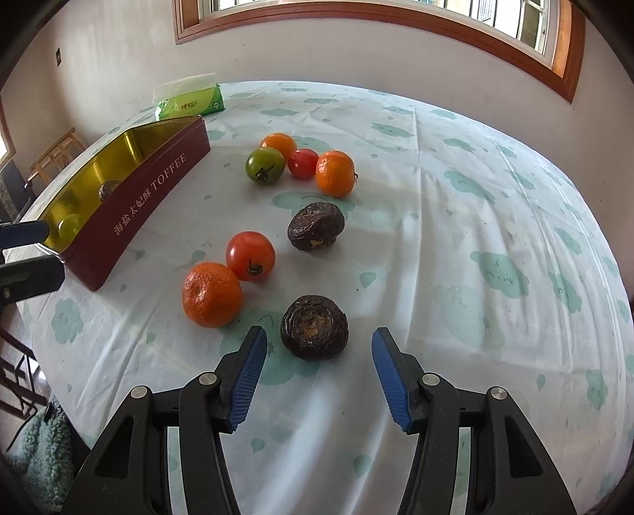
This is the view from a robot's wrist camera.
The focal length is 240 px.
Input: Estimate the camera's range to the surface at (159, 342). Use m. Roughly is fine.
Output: 0.13
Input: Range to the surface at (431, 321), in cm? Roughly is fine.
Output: 14
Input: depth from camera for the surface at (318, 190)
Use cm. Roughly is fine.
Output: 22
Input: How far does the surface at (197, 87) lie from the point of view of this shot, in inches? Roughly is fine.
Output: 13
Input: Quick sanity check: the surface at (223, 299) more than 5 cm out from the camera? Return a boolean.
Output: true
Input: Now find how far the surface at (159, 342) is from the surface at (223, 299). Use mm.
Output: 62
